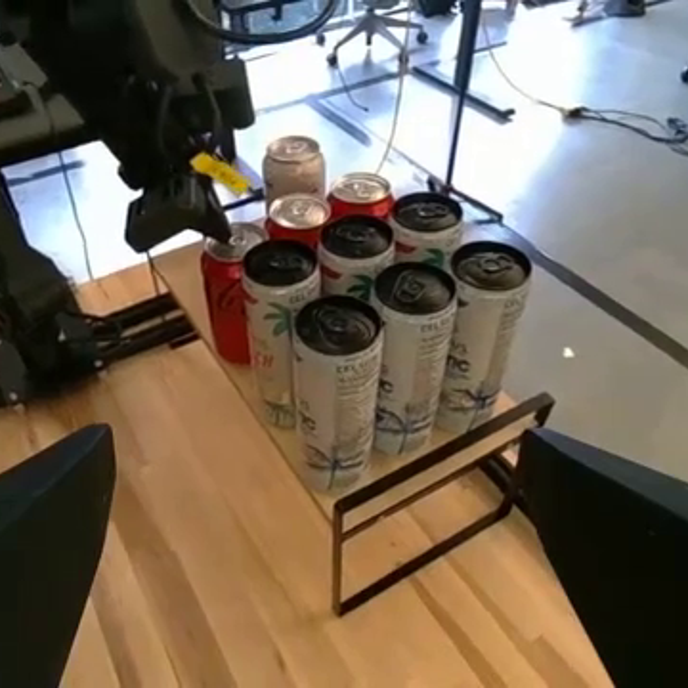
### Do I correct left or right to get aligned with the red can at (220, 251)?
left

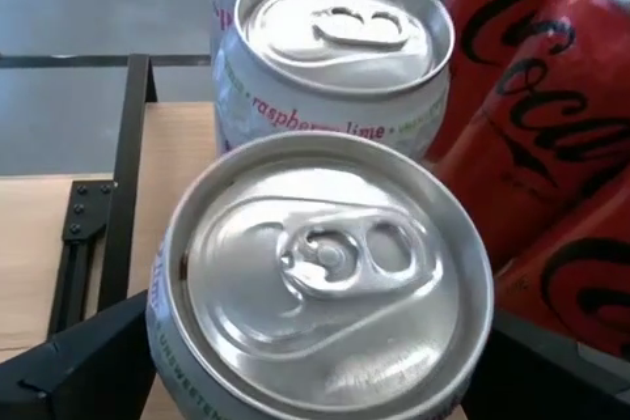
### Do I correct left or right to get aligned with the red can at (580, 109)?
right

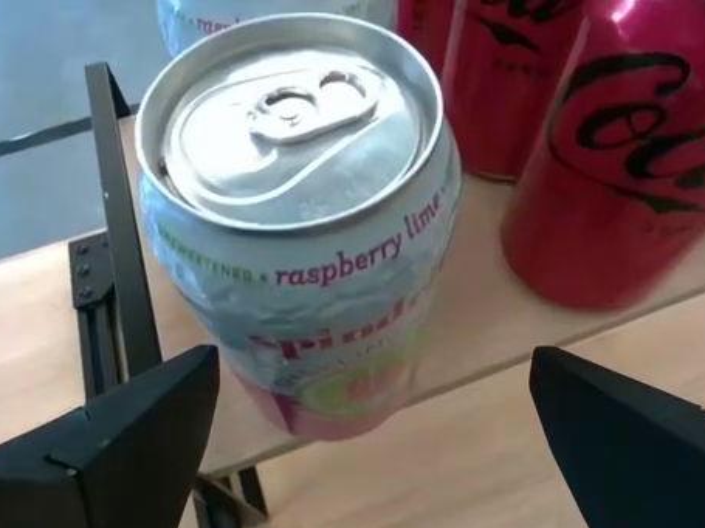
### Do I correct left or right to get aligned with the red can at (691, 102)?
right

